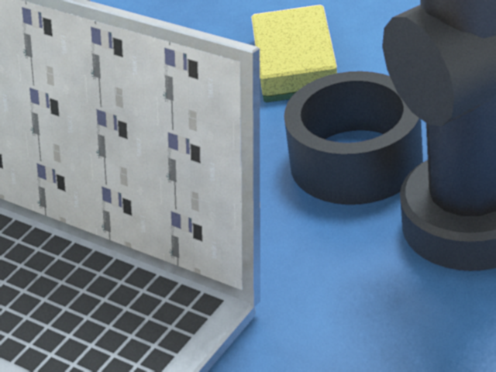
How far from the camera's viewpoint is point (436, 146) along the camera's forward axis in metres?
0.899

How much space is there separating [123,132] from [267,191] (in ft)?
0.500

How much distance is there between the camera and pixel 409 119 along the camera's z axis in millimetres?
989

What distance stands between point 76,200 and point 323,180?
0.585 feet

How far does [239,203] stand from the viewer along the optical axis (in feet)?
2.879

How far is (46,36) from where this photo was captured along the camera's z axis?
914mm

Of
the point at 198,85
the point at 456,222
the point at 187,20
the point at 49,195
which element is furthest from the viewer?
the point at 187,20

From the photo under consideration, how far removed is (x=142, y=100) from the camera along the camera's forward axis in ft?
2.913

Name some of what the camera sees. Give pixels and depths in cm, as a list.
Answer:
- sponge [292, 49]: 111.3 cm

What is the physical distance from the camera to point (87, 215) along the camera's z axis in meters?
0.968

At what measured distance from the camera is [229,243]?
0.898 meters

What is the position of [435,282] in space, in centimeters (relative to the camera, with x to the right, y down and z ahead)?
(12.7, 6.5, 92.7)

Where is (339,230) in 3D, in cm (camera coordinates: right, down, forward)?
(6.6, 3.2, 97.8)

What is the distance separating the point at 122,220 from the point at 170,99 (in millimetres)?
116

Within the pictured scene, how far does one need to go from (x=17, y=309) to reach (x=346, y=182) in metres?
0.249

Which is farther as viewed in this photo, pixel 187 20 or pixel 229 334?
pixel 187 20

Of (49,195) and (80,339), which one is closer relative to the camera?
(80,339)

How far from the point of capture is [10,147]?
98.5 centimetres
